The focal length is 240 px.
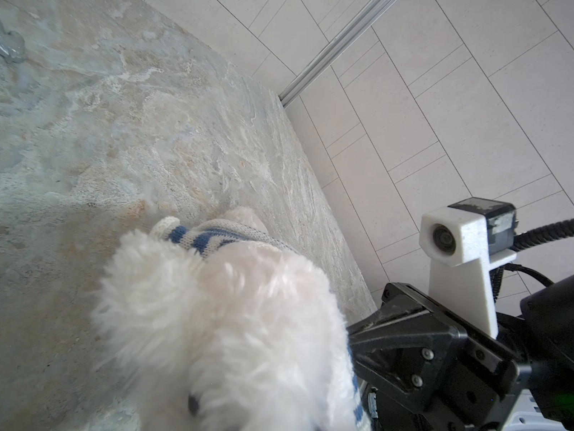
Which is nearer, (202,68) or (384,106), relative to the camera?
(202,68)

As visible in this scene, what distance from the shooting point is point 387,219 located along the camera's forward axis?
2.290 ft

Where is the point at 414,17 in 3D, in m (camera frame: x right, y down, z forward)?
(0.321, -0.468, 0.661)

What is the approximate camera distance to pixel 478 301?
0.169 m

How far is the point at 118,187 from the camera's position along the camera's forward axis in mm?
236

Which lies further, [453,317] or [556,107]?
[556,107]

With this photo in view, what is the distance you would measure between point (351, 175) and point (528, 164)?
1.242 ft

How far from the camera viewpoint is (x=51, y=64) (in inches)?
9.44

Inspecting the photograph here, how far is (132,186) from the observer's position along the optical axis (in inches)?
9.75

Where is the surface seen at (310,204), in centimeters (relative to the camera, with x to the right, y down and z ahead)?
(5.4, -2.2, 59.8)

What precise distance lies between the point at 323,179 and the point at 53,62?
2.148 ft

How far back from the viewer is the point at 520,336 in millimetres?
200

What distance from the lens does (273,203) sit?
1.512 feet

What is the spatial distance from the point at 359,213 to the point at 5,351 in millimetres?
722

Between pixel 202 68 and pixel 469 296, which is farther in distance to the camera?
pixel 202 68

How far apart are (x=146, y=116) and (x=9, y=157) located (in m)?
0.156

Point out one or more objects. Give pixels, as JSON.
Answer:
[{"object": "blue-and-white striped knitted garment", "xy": [216, 237]}]

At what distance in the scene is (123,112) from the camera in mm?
283
